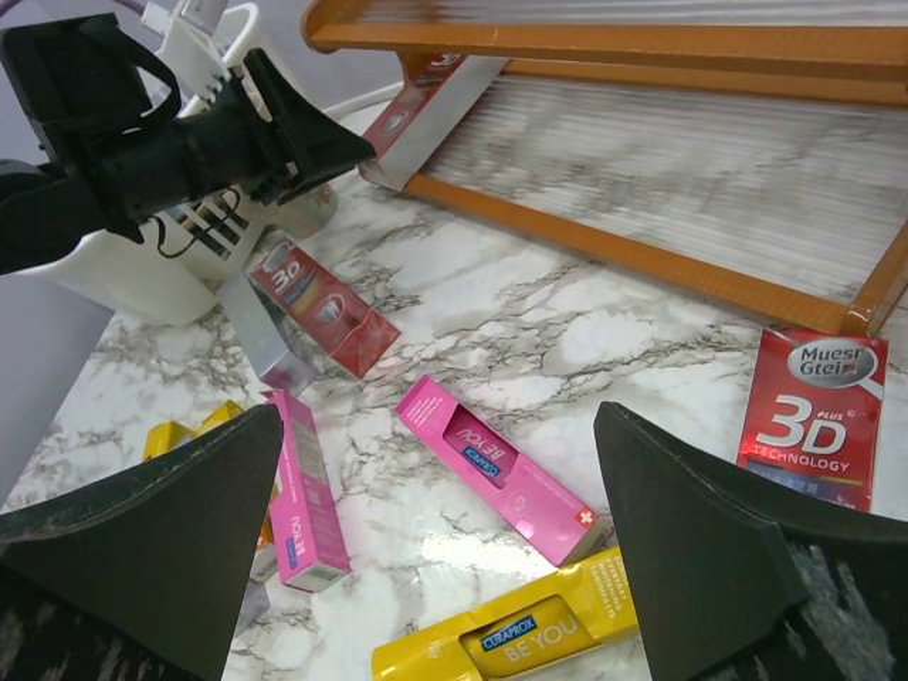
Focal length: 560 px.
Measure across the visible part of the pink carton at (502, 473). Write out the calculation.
Actual span ≈ 3.7 cm
Edges: (482, 497), (520, 453)
Span in the image = √((520 - 482)² + (497 - 453)²) = 58 px
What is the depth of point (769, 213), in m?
0.375
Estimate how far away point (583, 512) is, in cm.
30.1
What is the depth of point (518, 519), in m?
0.317
